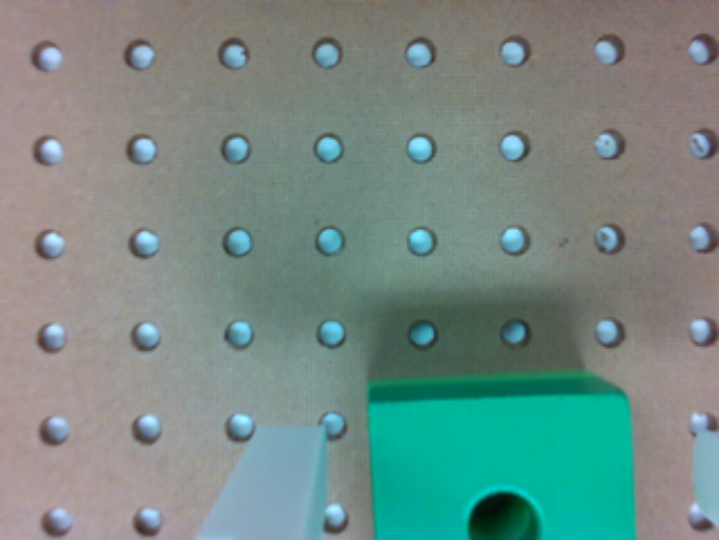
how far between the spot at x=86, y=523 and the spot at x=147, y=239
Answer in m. approximately 0.079 m
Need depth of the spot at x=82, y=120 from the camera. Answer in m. approximately 0.188 m
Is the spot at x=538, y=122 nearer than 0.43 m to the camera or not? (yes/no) yes
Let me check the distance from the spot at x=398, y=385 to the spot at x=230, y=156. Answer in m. approximately 0.077 m
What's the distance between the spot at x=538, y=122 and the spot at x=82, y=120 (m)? approximately 0.123 m
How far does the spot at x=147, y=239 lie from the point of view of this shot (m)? approximately 0.189 m
